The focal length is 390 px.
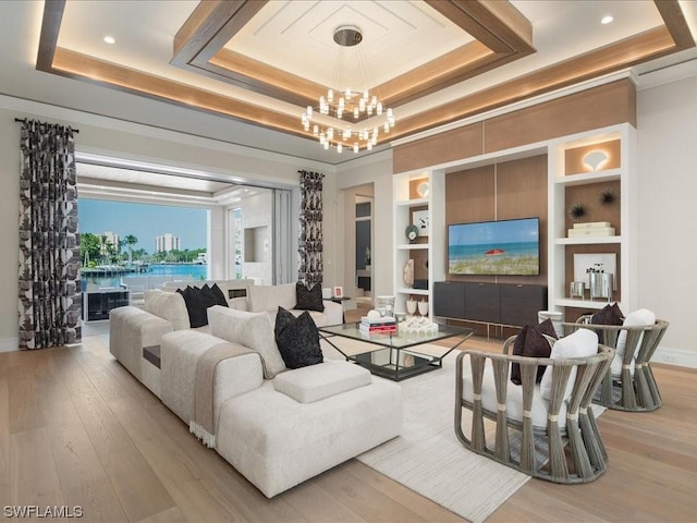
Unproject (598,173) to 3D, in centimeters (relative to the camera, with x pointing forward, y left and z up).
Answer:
(464, -295, 104)

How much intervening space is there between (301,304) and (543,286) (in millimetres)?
3445

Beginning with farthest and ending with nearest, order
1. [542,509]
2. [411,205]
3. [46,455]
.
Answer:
[411,205]
[46,455]
[542,509]

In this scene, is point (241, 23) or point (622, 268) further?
point (622, 268)

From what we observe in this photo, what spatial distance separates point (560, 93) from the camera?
15.9 feet

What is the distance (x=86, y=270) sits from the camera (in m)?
8.67

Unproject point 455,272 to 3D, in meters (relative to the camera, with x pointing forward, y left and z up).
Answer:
(6.36, -1.74, -0.18)

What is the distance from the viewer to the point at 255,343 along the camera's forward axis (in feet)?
8.77

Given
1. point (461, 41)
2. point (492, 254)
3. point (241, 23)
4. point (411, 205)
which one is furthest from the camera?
point (411, 205)

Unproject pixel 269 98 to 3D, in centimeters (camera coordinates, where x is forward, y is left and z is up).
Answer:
(574, 115, 238)

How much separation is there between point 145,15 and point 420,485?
4490 mm

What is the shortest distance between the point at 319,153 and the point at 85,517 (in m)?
6.98

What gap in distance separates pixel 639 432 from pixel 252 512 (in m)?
2.71

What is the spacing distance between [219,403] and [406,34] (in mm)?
3986

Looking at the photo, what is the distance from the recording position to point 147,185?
991 cm

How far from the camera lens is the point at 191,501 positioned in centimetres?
203

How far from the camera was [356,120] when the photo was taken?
604 centimetres

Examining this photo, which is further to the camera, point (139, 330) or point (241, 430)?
point (139, 330)

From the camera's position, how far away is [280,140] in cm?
699

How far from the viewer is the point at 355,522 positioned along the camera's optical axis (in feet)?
6.12

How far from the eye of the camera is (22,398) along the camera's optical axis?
3455mm

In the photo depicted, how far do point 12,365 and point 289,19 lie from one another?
4855 mm

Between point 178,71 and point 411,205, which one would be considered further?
point 411,205
